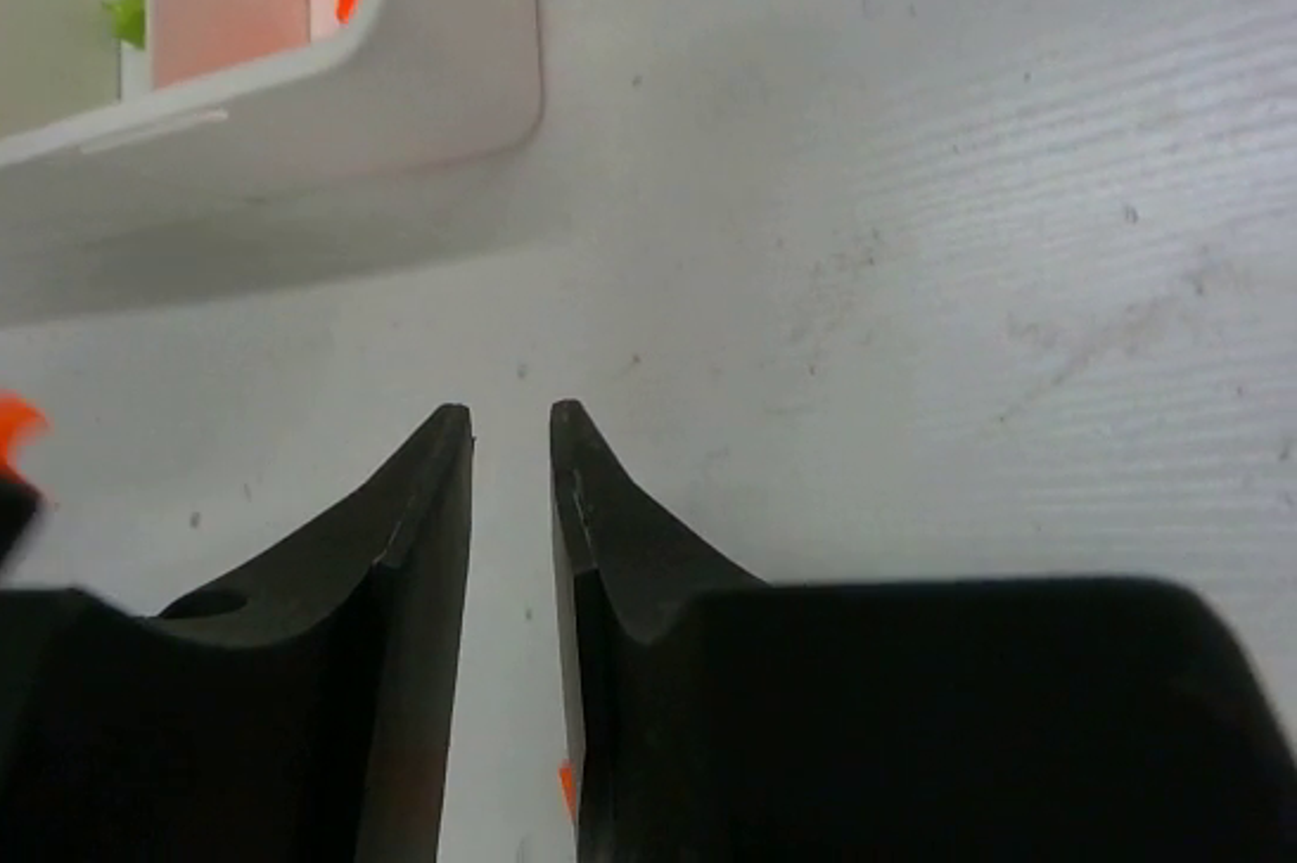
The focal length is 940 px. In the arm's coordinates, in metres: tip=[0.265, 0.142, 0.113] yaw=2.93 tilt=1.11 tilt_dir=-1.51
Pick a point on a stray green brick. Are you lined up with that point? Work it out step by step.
Stray green brick: at (129, 10)
Spot straight below the gripper: (702, 432)
Offset right in the image ≈ -0.185 m
Offset up in the image ≈ 0.145 m
Image right, in the arm's axes = (cos(yaw), sin(yaw)) = (cos(2.93), sin(2.93)) = (-0.978, 0.210)
Image up, in the arm's axes = (-sin(yaw), cos(yaw)) = (-0.210, -0.978)
Move = offset right × image right + offset up × image up = -0.185 × (-0.978, 0.210) + 0.145 × (-0.210, -0.978) = (0.150, -0.181) m
Target = tip + move = (0.265, 0.142) + (0.150, -0.181) = (0.415, -0.039) m
Distance to move = √(0.150² + (-0.181)²) = 0.235 m
Lined up (within 0.02 m)? 0.235 ≥ 0.02, so no
